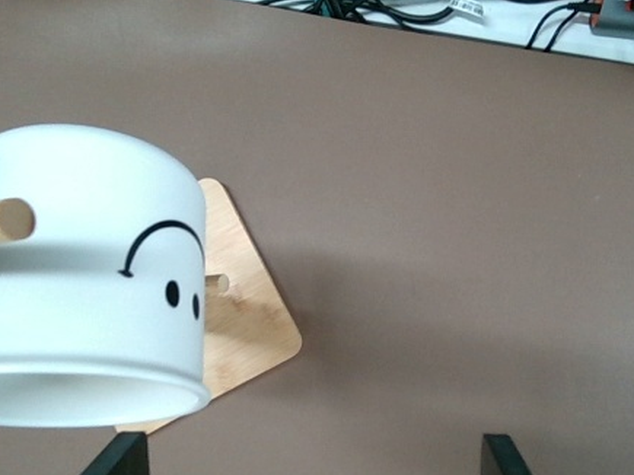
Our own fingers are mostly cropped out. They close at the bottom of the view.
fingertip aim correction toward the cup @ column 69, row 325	7 centimetres to the left; 4 centimetres up
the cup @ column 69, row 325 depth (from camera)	16 centimetres
